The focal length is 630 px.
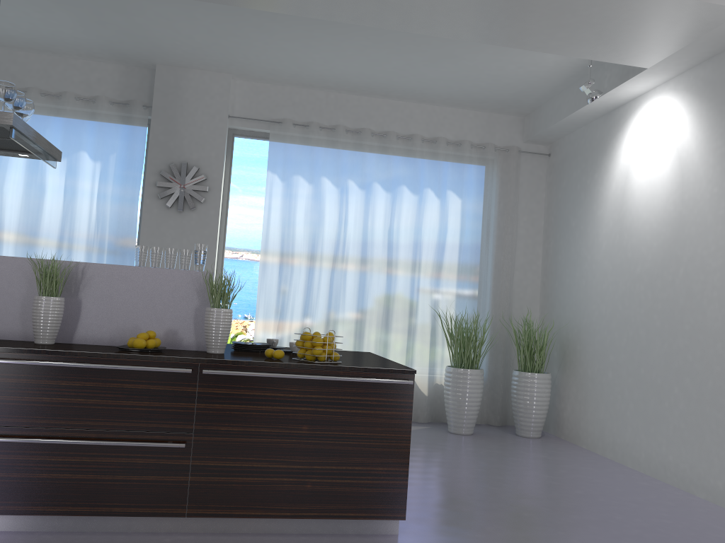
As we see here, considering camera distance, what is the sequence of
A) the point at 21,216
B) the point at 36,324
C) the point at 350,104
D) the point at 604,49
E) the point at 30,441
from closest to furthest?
the point at 30,441, the point at 36,324, the point at 604,49, the point at 21,216, the point at 350,104

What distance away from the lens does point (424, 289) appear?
682cm

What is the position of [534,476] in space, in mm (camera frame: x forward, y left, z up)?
(4710, -1293, -1538)

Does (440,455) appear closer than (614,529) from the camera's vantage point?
No

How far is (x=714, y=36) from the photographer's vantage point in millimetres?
4330

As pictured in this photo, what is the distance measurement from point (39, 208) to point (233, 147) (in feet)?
6.62

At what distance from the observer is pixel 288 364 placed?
3133 millimetres

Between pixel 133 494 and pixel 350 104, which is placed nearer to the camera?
pixel 133 494

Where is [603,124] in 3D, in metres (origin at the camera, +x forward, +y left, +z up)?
(6.08, -2.33, 1.42)

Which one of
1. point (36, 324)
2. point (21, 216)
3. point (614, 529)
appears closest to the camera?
point (36, 324)

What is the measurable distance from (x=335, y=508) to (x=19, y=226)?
15.2 ft

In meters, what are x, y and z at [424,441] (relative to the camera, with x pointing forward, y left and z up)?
(5.73, -0.57, -1.56)

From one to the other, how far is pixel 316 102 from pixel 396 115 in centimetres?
90

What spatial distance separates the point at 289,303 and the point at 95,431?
367 cm

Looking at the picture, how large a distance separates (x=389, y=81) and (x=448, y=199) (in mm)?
1429

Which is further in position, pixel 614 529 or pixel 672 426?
pixel 672 426

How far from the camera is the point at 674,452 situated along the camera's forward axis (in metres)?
4.72

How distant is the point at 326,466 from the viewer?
3.14m

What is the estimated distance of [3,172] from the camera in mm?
6156

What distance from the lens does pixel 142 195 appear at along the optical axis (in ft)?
21.4

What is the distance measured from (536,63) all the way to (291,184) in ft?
8.82

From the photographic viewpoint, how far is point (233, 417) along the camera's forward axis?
3.08m

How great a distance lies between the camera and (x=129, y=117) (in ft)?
20.8
